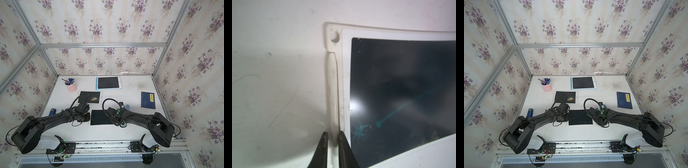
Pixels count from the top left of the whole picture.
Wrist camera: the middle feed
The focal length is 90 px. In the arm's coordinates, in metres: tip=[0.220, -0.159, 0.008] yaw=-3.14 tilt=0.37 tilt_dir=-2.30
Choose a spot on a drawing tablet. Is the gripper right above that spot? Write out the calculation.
Drawing tablet: at (412, 81)
Going straight down, the gripper lands at: (333, 135)
Offset right in the image ≈ 0.097 m
Offset up in the image ≈ 0.048 m
Image right, in the arm's axes = (cos(yaw), sin(yaw)) = (cos(-3.14), sin(-3.14)) = (-1.000, -0.002)
Image up, in the arm's axes = (-sin(yaw), cos(yaw)) = (0.002, -1.000)
Move = offset right * image right + offset up * image up = 0.097 * (-1.000, -0.002) + 0.048 * (0.002, -1.000) = (-0.097, -0.048) m
Goal = tip + move = (0.220, -0.159) + (-0.097, -0.048) = (0.123, -0.207) m
Distance to move = sqrt((-0.097)^2 + (-0.048)^2) = 0.108 m
Lined up (within 0.02 m)? 0.108 >= 0.02, so no
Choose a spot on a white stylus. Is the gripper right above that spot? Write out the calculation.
White stylus: at (333, 87)
Going straight down, the gripper lands at: (333, 135)
Offset right in the image ≈ 0.000 m
Offset up in the image ≈ 0.047 m
Image right, in the arm's axes = (cos(yaw), sin(yaw)) = (cos(-3.14), sin(-3.14)) = (-1.000, -0.002)
Image up, in the arm's axes = (-sin(yaw), cos(yaw)) = (0.002, -1.000)
Move = offset right * image right + offset up * image up = 0.000 * (-1.000, -0.002) + 0.047 * (0.002, -1.000) = (0.000, -0.047) m
Goal = tip + move = (0.220, -0.159) + (0.000, -0.047) = (0.220, -0.206) m
Distance to move = sqrt(0.000^2 + (-0.047)^2) = 0.047 m
Lined up (within 0.02 m)? 0.047 >= 0.02, so no
